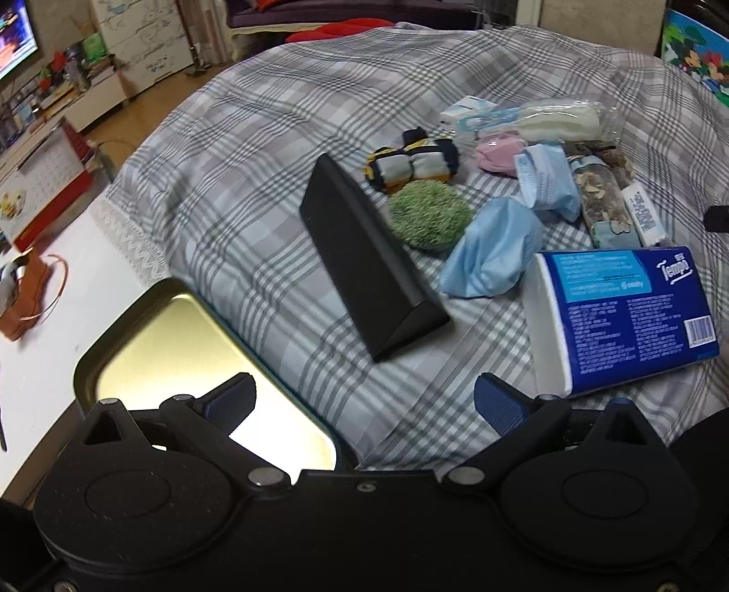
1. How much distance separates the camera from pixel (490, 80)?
approximately 44.3 cm
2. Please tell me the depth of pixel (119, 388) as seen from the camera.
approximately 30.5 cm
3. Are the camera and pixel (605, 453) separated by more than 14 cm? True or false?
false
